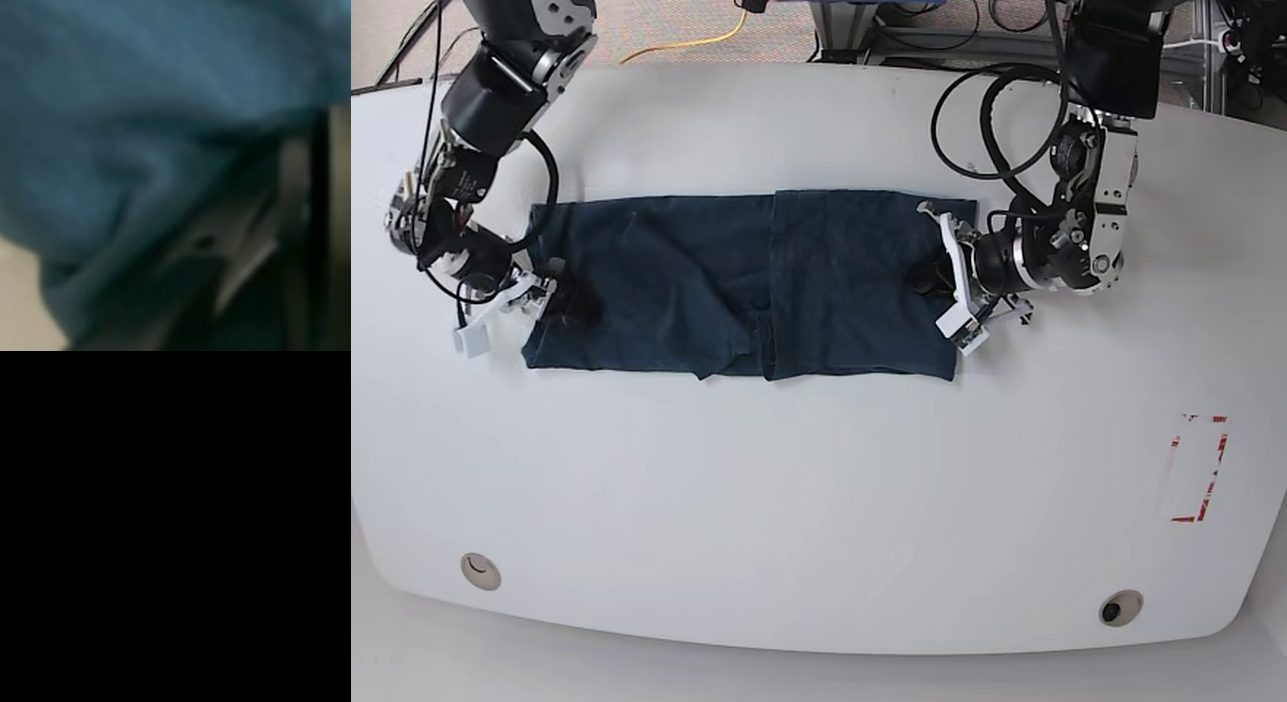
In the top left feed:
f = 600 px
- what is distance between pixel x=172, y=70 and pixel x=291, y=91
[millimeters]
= 23
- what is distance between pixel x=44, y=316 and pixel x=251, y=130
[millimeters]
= 48
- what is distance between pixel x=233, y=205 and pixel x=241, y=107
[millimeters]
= 26
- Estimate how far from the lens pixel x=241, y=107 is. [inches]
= 4.4
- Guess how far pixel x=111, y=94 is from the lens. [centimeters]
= 10.9
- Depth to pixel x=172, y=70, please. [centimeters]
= 11.0
